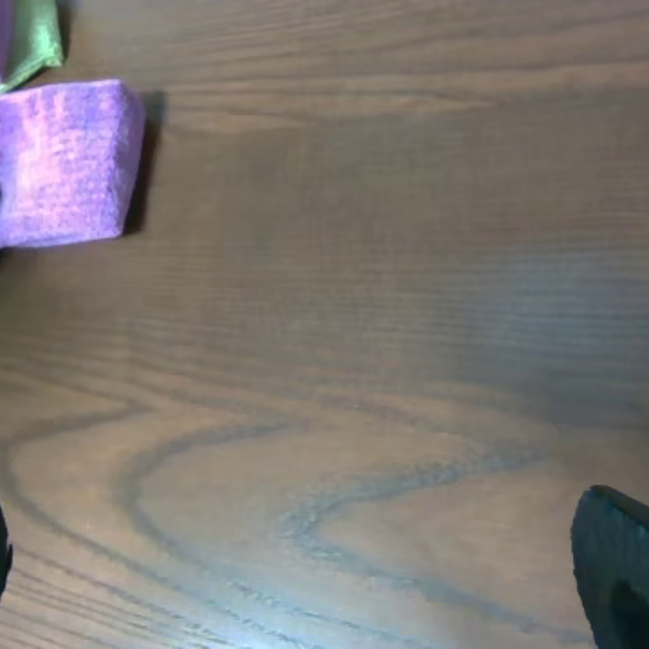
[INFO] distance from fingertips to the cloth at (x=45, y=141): 0.352 m.
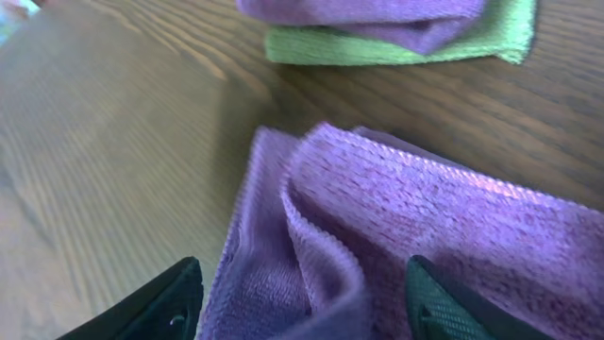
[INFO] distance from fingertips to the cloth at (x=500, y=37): 0.163 m.
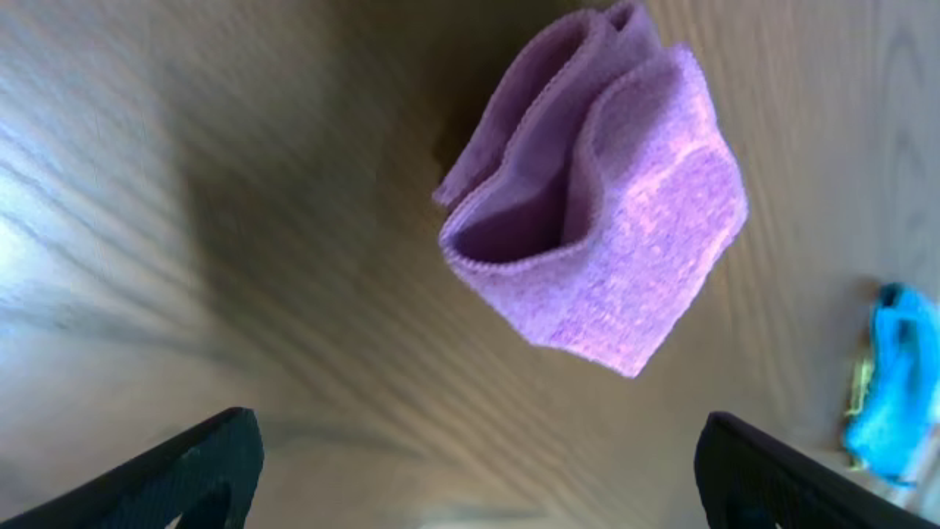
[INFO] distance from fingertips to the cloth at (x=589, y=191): 0.089 m.
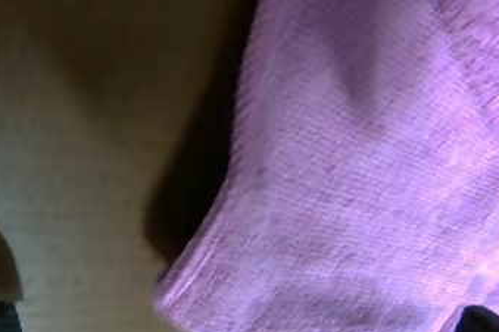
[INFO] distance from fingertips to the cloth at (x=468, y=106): 0.106 m.
